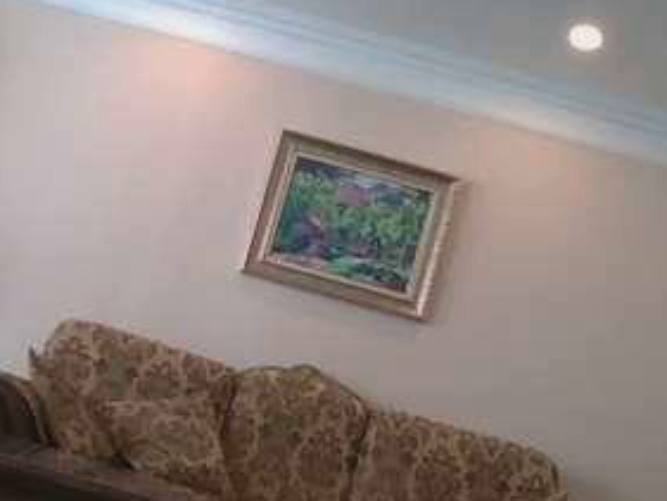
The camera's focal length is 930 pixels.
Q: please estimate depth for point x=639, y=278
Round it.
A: Roughly 403 cm
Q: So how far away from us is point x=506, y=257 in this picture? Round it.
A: Roughly 400 cm
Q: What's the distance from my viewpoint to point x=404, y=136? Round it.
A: Roughly 408 cm
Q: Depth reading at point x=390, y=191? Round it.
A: Roughly 401 cm
